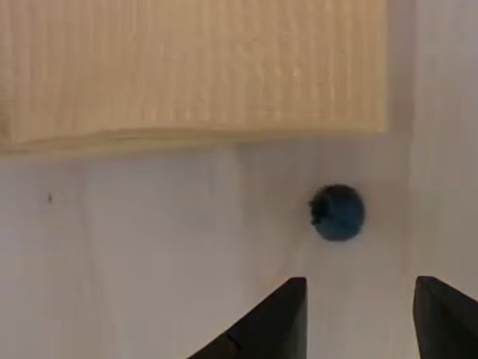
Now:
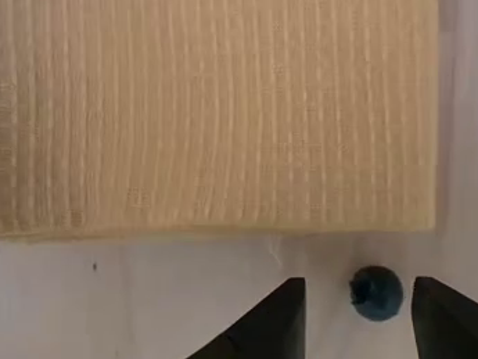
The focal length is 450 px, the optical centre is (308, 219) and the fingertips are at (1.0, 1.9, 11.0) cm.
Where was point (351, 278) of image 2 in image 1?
[311, 198]
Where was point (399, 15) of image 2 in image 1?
out of view
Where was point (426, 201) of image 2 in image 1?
[373, 96]
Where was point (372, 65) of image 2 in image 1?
out of view
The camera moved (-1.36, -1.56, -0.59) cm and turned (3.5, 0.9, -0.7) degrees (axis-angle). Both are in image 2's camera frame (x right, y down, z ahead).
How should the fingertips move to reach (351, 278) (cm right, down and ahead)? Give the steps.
In image 1: (311, 198)
Lens distortion: small
With the camera's turn undone = (311, 198) rotated by (-3.5, -0.9, 0.7) degrees = (304, 225)
Disparity in y = 225 - 278 = -53 px
Pixels from centre = 225 - 219 = 6 px
Depth = (focal length × move down - pixels from centre × move ahead) / disparity = (450 × (-1.56) - 6 × (-0.59)) / (-53) = (-702 - (-3.54)) / (-53) = -698.46 / (-53) = 13.2 cm
Right of the camera = (x - centre x) × depth / focal length = (351 - 308) × 13.2 / 450 = 1.3 cm
Down from the camera = (y - centre y) × depth / focal length = (278 - 219) × 13.2 / 450 = 1.7 cm
From the fingertips = (right, down, depth) - fingertips = (1.3, 1.7, 13.2) - (1.0, 1.9, 11.0) = (0.3, -0.2, 2.2) cm
Between the fingers? no
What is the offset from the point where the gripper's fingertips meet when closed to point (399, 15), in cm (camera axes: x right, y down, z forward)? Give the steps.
In image 1: out of view, so can't triangulate
Depth ≈ 9.9 cm
Right of the camera = (x - centre x) × depth / focal length = (399 - 308) × 9.9 / 450 = 2.0 cm
Down from the camera = (y - centre y) × depth / focal length = (15 - 219) × 9.9 / 450 = -4.5 cm
From the fingertips = (right, down, depth) - fingertips = (2.0, -4.5, 9.9) - (1.0, 1.9, 11.0) = (1.0, -6.4, -1.1) cm
Between the fingers? no
